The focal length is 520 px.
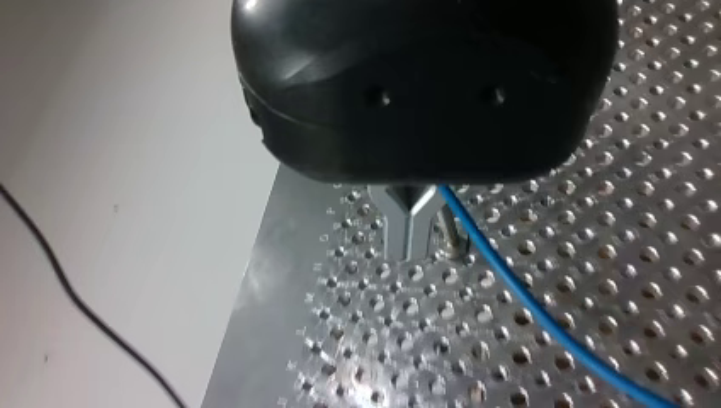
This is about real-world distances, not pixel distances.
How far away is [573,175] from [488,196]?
0.05 m

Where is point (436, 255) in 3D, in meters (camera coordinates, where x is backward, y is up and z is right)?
(-0.309, -0.024, 0.043)

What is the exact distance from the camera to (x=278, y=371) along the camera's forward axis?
29.7 centimetres

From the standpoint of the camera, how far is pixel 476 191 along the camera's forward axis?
12.64 inches

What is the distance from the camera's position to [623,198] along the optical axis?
29.2cm

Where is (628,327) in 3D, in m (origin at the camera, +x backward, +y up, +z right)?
(-0.258, -0.056, 0.131)

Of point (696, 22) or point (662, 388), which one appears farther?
point (696, 22)

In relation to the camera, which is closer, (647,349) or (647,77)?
(647,349)

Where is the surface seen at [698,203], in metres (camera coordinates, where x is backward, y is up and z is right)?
(-0.278, 0.007, 0.179)

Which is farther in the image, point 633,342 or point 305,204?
point 305,204

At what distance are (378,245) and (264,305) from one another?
80mm

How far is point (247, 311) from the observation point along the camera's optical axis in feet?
1.06

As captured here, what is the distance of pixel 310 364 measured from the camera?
11.59 inches

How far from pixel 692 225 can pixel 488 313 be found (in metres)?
0.12

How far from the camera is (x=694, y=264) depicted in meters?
0.27

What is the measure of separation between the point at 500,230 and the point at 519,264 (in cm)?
2.4

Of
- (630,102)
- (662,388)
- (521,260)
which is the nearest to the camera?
(662,388)

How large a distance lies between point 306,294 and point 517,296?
0.408 feet

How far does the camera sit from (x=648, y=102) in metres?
0.32

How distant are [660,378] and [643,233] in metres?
0.08

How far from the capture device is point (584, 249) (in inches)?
11.17

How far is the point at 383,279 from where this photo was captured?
1.013 feet

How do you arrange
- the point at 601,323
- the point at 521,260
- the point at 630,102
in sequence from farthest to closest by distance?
the point at 630,102
the point at 521,260
the point at 601,323
